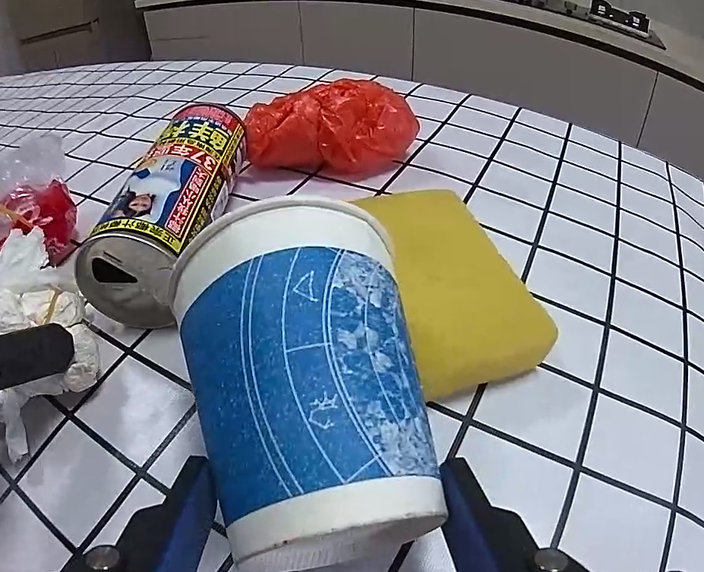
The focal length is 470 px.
Operator: Report the depth value at pixel (424, 544). (in mm)
Robot: 127
Operator: Is pixel (432, 187) located more distant from the camera compared to pixel (78, 134)?
Robot: no
Operator: From where this photo was taken, how far away is pixel (376, 487) (mm)?
Robot: 83
Operator: how far away is pixel (307, 499) from the camera in this shot
(in mm)
Robot: 81
Operator: Estimate depth: pixel (508, 295). (in mm)
Robot: 173
Operator: For this image, determine the depth of pixel (471, 317). (in mm)
Robot: 164
